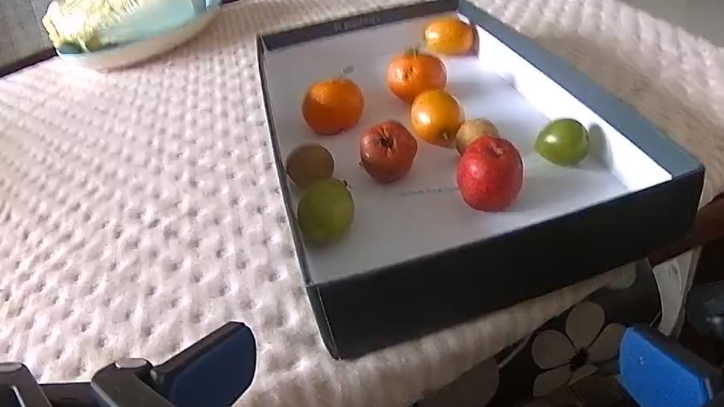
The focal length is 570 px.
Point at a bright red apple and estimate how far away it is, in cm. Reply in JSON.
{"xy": [490, 174], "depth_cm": 26.7}
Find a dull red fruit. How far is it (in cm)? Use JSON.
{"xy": [387, 151], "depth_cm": 29.2}
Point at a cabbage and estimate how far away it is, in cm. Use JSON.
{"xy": [130, 12], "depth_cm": 51.9}
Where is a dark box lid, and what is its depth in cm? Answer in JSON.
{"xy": [504, 275], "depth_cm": 21.9}
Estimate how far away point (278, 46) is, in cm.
43.2
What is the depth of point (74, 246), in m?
0.287
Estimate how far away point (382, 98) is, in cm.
39.5
